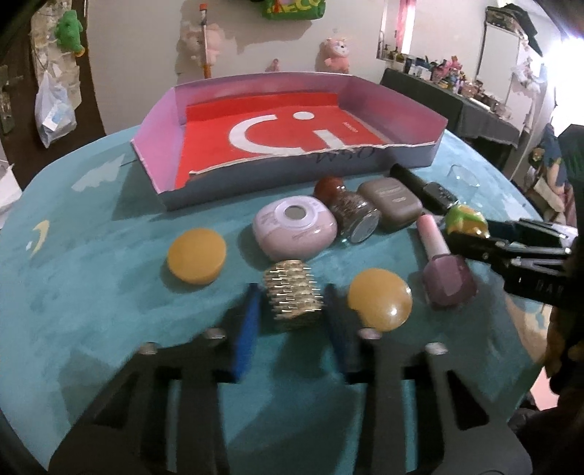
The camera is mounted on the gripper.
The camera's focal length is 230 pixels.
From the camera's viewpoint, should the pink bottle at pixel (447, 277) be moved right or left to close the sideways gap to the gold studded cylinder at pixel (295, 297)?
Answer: Left
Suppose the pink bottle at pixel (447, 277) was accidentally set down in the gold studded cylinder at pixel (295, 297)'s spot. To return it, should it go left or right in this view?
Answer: Right
